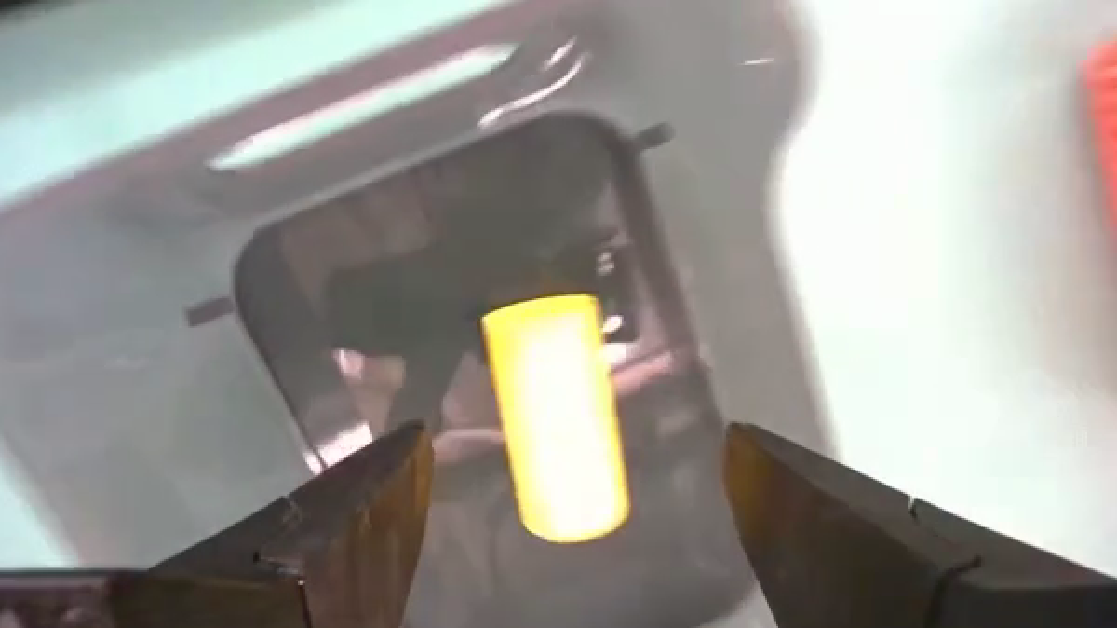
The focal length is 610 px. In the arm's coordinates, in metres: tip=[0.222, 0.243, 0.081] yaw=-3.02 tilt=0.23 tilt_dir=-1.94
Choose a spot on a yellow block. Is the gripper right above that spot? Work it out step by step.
Yellow block: at (544, 336)
Where the gripper would land: (552, 398)
Gap right in the picture ≈ -0.002 m
Gap up in the picture ≈ 0.015 m
Picture right, in the arm's axes = (cos(yaw), sin(yaw)) = (cos(-3.02), sin(-3.02)) = (-0.993, -0.121)
Picture up, in the arm's axes = (-sin(yaw), cos(yaw)) = (0.121, -0.993)
Move = gap right × picture right + gap up × picture up = -0.002 × (-0.993, -0.121) + 0.015 × (0.121, -0.993) = (0.004, -0.015) m
Target = tip + move = (0.222, 0.243) + (0.004, -0.015) = (0.226, 0.228) m
Distance to move = √(0.004² + (-0.015)²) = 0.016 m
Lined up (within 0.02 m)? 0.016 < 0.02, so yes
